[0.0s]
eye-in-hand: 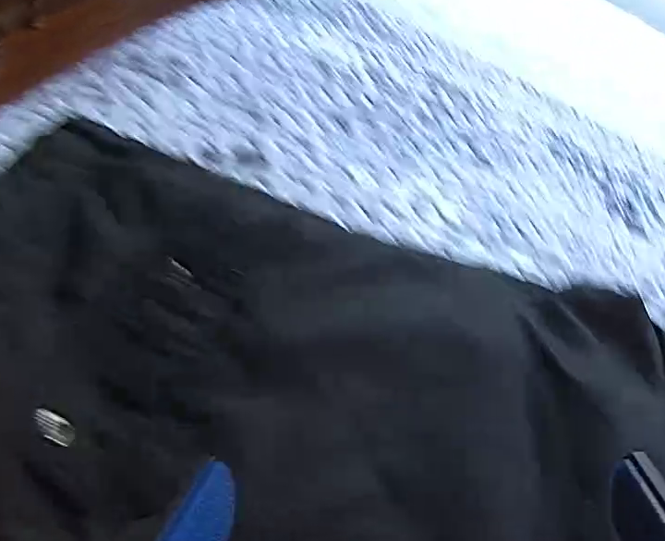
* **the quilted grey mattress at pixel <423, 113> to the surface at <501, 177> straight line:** 4.3 inches
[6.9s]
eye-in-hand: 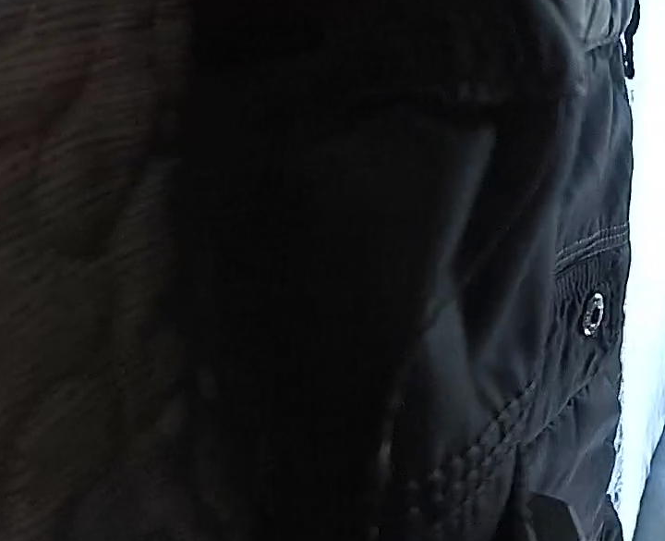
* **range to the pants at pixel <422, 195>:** 3.2 inches
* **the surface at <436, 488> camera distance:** 3.2 inches
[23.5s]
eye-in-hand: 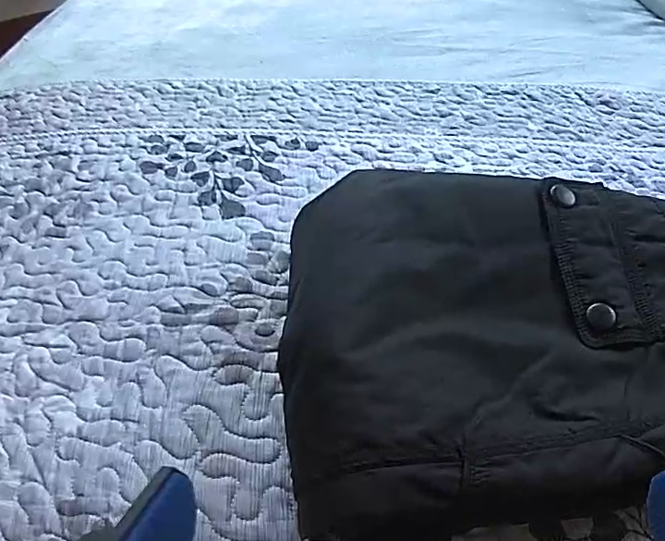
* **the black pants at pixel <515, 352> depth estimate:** 11.1 inches
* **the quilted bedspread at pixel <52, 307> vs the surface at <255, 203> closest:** the quilted bedspread at pixel <52, 307>
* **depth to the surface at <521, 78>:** 28.3 inches
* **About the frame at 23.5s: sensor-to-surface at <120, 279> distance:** 16.7 inches
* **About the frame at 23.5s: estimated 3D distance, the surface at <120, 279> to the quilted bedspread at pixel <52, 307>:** 2.4 inches
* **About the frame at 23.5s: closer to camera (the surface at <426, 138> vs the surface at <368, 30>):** the surface at <426, 138>
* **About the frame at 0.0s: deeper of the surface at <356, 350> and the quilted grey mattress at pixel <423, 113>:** the quilted grey mattress at pixel <423, 113>
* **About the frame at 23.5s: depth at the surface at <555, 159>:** 22.2 inches
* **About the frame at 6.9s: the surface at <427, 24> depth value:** 3.2 inches
